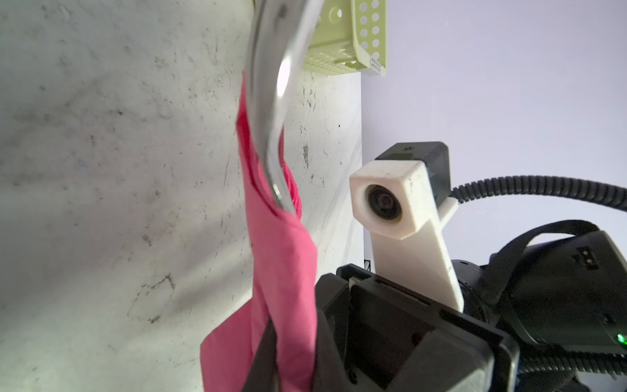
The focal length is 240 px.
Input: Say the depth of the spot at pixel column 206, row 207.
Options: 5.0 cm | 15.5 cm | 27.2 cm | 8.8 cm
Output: 15.5 cm
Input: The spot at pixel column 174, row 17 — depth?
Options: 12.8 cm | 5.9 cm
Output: 12.8 cm
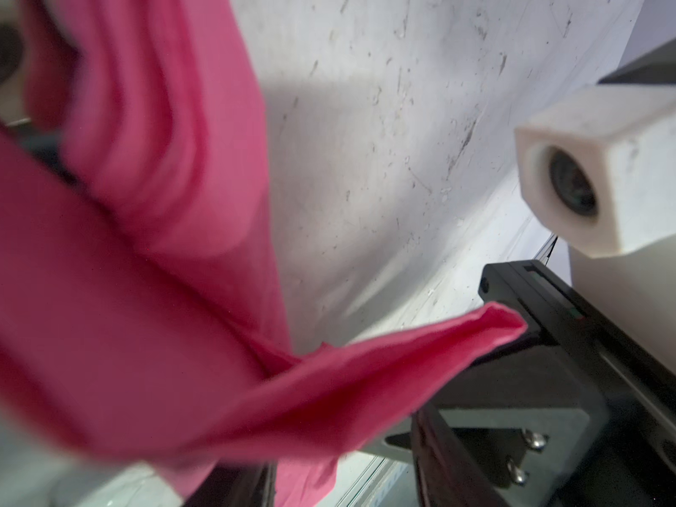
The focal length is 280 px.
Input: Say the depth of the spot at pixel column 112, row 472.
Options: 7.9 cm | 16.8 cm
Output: 7.9 cm
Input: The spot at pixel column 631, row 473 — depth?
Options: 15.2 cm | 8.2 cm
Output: 8.2 cm
